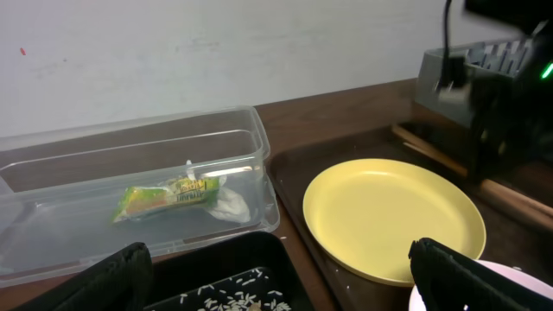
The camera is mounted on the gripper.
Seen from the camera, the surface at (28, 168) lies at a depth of 34 cm.
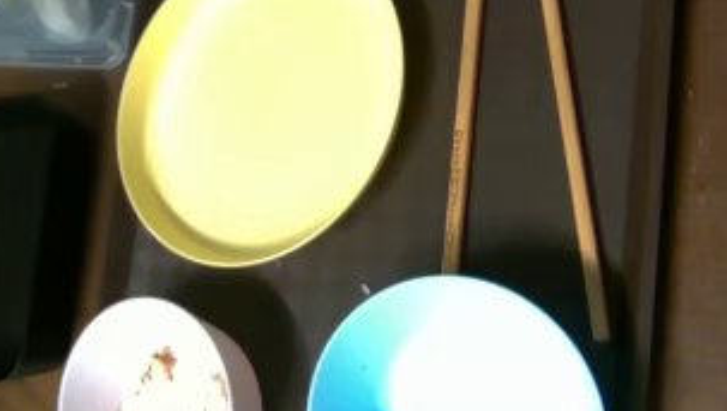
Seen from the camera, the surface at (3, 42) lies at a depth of 53 cm.
